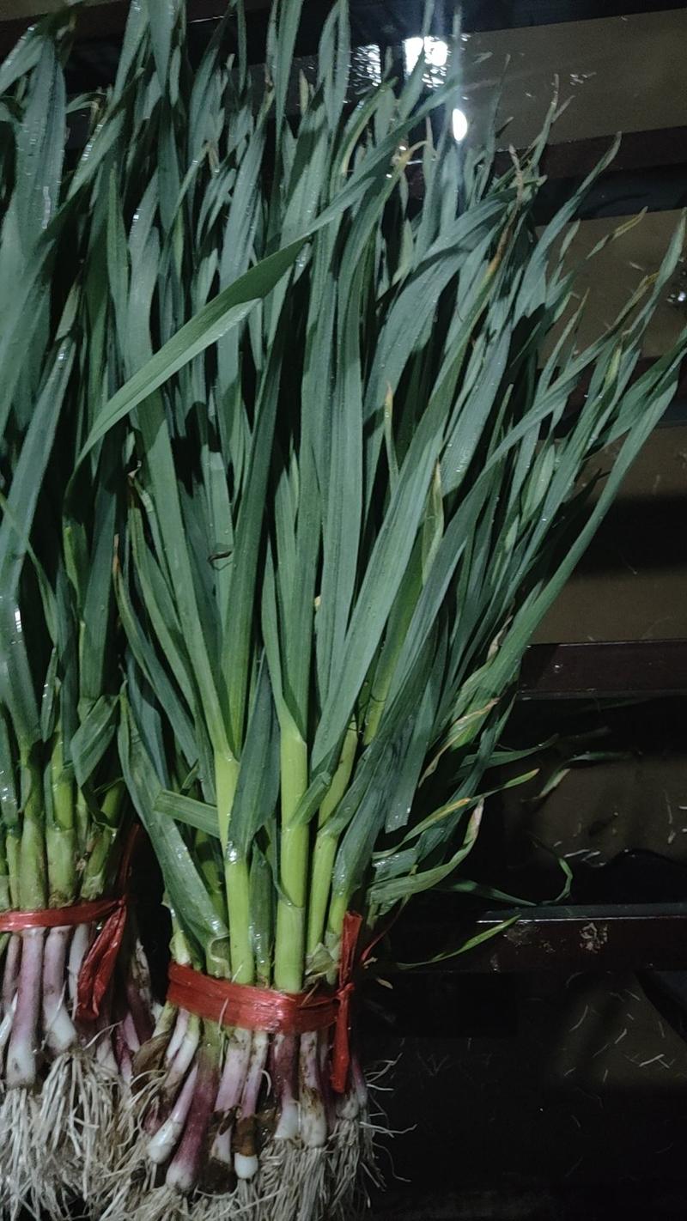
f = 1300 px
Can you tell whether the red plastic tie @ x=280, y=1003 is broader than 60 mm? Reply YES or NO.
YES
